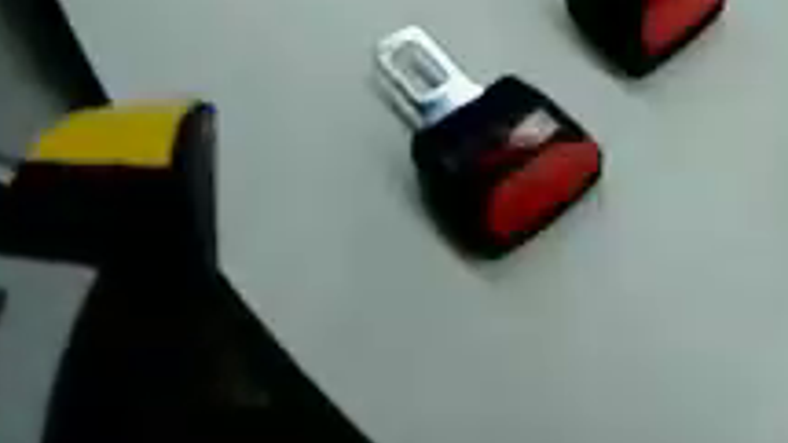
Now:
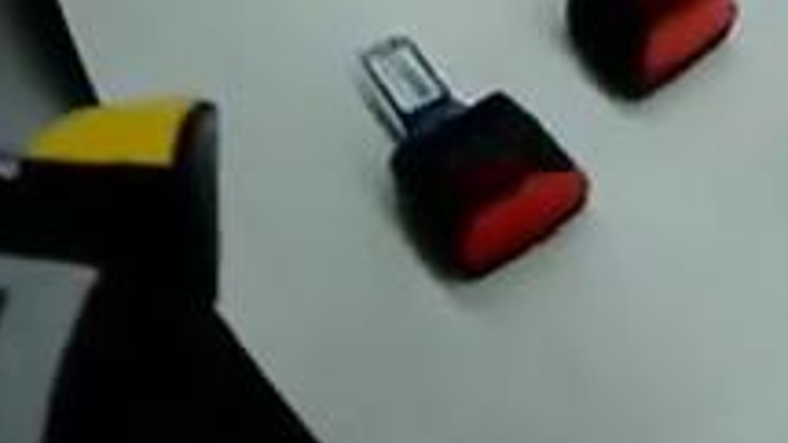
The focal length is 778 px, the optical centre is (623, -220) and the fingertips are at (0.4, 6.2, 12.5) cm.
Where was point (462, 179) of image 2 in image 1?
[479, 161]
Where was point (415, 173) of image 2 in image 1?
[433, 159]
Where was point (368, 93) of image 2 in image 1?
[381, 86]
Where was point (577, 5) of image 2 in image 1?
out of view
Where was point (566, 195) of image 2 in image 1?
[582, 170]
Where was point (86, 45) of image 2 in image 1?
[100, 63]
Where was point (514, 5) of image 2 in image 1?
out of view
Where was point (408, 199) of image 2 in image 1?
[428, 183]
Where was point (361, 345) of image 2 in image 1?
[391, 330]
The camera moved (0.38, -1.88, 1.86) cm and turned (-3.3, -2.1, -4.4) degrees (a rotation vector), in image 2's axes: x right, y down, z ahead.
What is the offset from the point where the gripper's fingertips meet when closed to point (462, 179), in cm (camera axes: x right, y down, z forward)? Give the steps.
Match in image 1: (479, 161)
Lens distortion: too large to triangulate
Estimated depth ≈ 20.4 cm
Right of the camera ≈ -4.8 cm
Down from the camera ≈ 11.8 cm
Offset = (right, down, depth) − fingertips = (-4.8, 11.8, 20.4) − (0.4, 6.2, 12.5) = (-5.2, 5.6, 7.9) cm
Would the fingertips close on that exact spot? no
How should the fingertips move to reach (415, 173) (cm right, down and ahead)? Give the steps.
Match in image 1: (433, 159)
Lens distortion: too large to triangulate
Estimated depth ≈ 20.7 cm
Right of the camera ≈ -6.3 cm
Down from the camera ≈ 11.9 cm
Offset = (right, down, depth) − fingertips = (-6.3, 11.9, 20.7) − (0.4, 6.2, 12.5) = (-6.7, 5.7, 8.2) cm
Would the fingertips close on that exact spot? no
